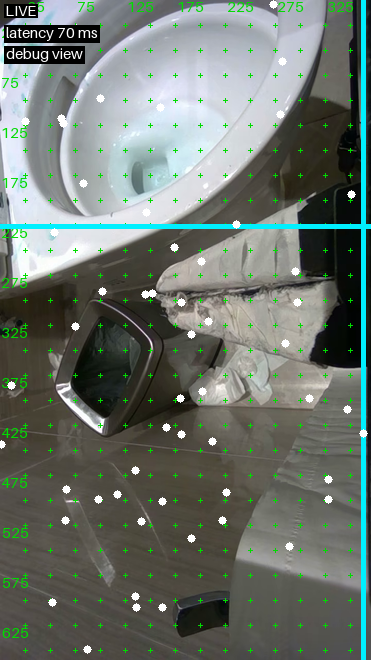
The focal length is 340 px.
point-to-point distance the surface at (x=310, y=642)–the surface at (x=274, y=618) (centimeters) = 1.5
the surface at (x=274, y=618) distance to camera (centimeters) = 13.6
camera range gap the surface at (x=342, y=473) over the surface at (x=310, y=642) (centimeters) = 8.3
